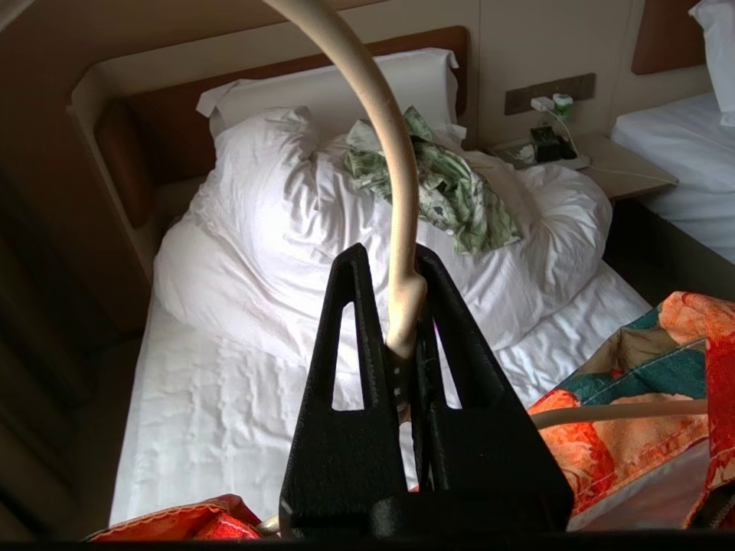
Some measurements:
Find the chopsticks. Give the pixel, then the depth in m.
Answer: I can't see the chopsticks here.
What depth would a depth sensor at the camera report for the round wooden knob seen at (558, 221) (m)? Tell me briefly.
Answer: I can't find the round wooden knob in this picture.
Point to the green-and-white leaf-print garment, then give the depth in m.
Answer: (455, 191), 1.03 m
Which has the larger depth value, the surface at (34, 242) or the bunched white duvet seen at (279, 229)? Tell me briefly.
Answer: It would be the surface at (34, 242).
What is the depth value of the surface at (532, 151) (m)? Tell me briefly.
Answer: Looks like 1.92 m.
